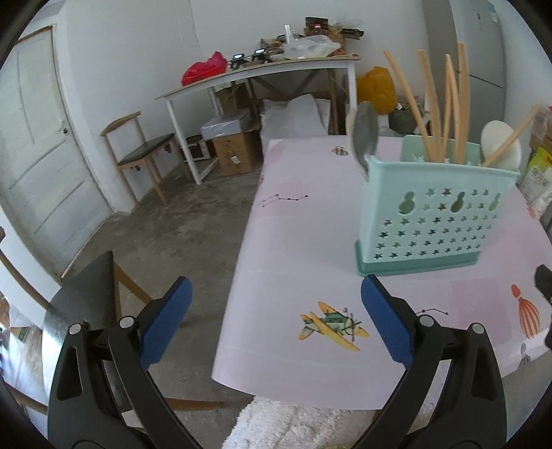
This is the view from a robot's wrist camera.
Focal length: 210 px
Of pixel (398, 123) and pixel (374, 223), which has the smaller depth? Reply in plain English. -> Pretty sure it's pixel (374, 223).
How far is pixel (257, 209) from where the picture was taken? Answer in cm. Reply in plain English. -> The camera is 35.9 centimeters from pixel (257, 209).
Checking: how far is pixel (307, 266) from my camera right now? Answer in cm. Reply in plain English. -> Close to 25.0 centimeters.
Camera distance of pixel (135, 80)? Answer in cm. Reply in plain English. -> I'd say 118.7 centimeters.
Of the two, pixel (356, 215) and pixel (183, 376), which is closest to the camera? Reply in plain English. -> That would be pixel (356, 215).
How far apart, point to point, are pixel (183, 376) and pixel (307, 266)? Answer in cm. Reply in plain English. -> It comes to 66.6 centimeters.
